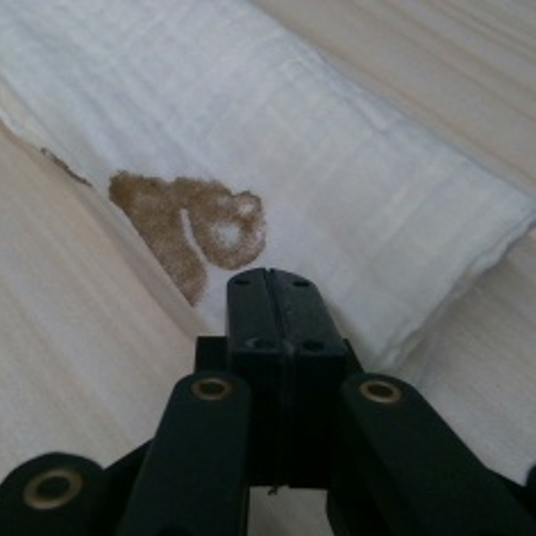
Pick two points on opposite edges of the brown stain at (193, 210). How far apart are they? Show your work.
Actual size ≈ 2.4 cm
Opposite edges: (148, 245), (224, 187)
Size in pixels = √((224 - 148)² + (245 - 187)²) = 96 px
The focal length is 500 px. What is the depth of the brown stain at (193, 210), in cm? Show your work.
Depth = focal length · actual size / size in pixels = 500 · 2.4 / 96 = 12.5 cm
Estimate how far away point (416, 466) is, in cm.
5.6
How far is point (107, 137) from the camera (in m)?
0.138
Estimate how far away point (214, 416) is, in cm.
6.4
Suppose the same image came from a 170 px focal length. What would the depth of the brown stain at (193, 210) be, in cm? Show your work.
Depth = focal length · actual size / size in pixels = 170 · 2.4 / 96 = 4.2 cm
